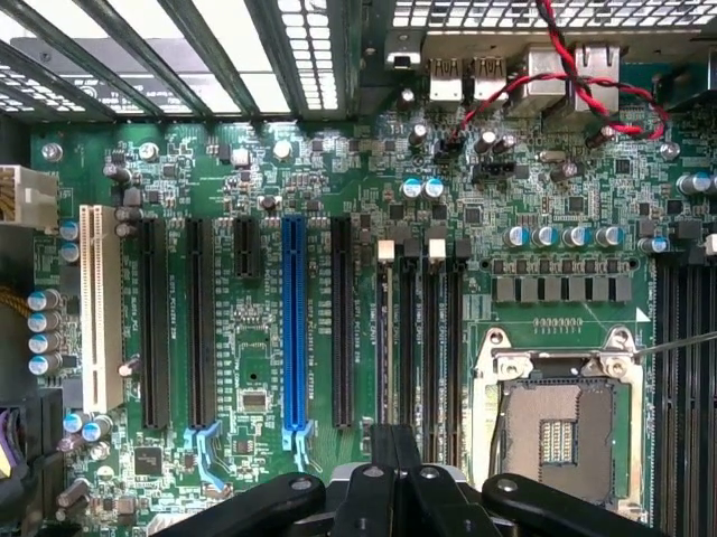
Estimate the distance from the camera to the point at (449,93). (in centimeters) No need to be exact. 18 cm
Distance of the point at (708,359) from the lens (centimeters)? No need to be exact. 20 cm
How far does the point at (708,359) sit from the point at (710,299) (centimeters)? No need to be exact. 3 cm
How far is the point at (587,499) from me, looking through this camera (centimeters)? No need to be exact. 20 cm
Need depth of the point at (216,179) from the camera. (in centimeters) No need to be exact. 19 cm
What's the camera depth reading for the point at (710,299) (centimeters)? No need to be exact. 19 cm
How far from the camera would you say the point at (307,316) is (centimeters)? No need to be exact. 19 cm
